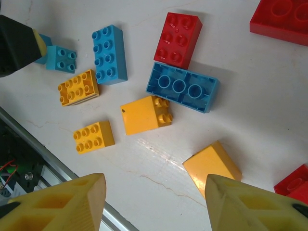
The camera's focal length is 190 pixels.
1. Would the hand remain short of the orange lego located at column 212, row 166 following a 2.2 centimeters forward move along its axis?
A: No B: Yes
B
2. Which direction, left or right, aligns the end effector with the orange lego located at column 212, row 166?
A: right B: left
A
